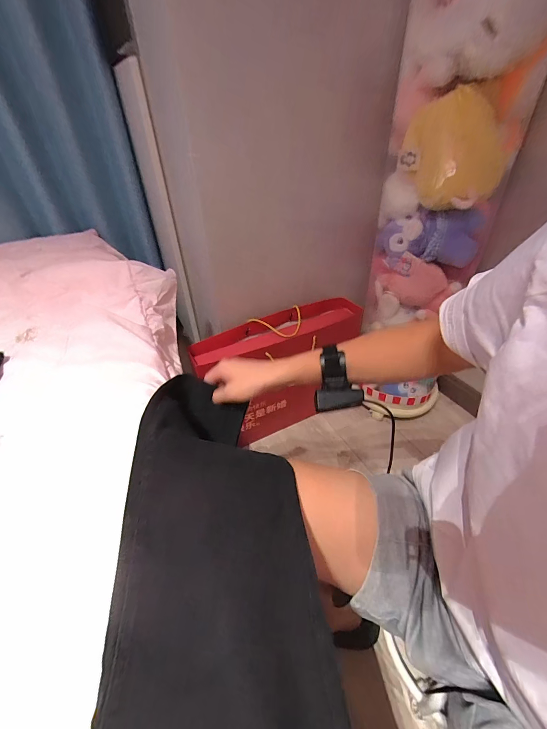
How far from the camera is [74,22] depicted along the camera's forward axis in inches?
35.84

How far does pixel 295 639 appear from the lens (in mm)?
266

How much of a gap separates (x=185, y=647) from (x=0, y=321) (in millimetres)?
674

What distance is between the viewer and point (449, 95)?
1.933ft

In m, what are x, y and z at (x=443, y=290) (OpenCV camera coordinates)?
(0.419, -0.182, 0.799)

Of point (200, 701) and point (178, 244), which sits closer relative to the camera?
point (200, 701)

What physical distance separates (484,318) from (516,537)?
18.1 cm

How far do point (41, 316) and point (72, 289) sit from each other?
0.275 feet

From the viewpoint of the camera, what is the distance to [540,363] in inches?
8.73

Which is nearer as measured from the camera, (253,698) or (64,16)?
(253,698)

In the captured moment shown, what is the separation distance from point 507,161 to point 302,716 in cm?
94.6

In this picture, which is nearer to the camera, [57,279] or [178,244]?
[57,279]

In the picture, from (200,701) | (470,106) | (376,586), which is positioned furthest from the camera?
(470,106)

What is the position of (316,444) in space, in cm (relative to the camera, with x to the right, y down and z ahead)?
(13.7, 25.2, 102.2)

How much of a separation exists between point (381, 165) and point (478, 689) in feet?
3.802

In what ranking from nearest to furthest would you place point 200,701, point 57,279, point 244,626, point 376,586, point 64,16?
point 200,701 → point 244,626 → point 376,586 → point 57,279 → point 64,16

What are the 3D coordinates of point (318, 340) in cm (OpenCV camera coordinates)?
(12.6, -6.7, 90.3)

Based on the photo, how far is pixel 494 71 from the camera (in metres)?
0.563

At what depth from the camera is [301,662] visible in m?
0.255

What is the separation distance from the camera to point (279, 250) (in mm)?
1027

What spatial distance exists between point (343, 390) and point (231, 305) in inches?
31.03

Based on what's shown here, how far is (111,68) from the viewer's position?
1.006 metres

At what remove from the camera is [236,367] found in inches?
19.99
